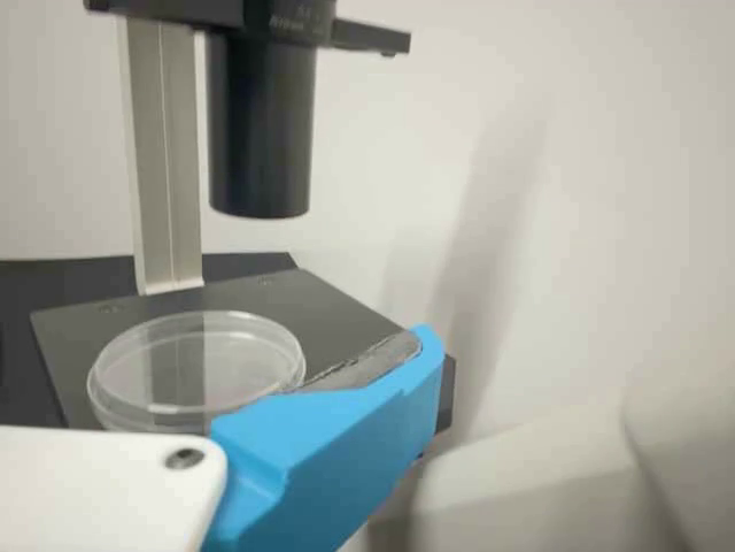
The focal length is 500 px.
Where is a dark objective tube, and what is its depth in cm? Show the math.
Pixel: (261, 81)
Opposite edges: (261, 41), (261, 217)
Size in the image = 217 - 41 = 176 px
True size ≈ 6.6 cm
Distance from the camera = focal length * true size / size in the image = 500 * 6.6 / 176 = 18.8 cm
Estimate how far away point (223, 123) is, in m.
0.199
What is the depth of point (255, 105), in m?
0.194
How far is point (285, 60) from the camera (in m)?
0.191
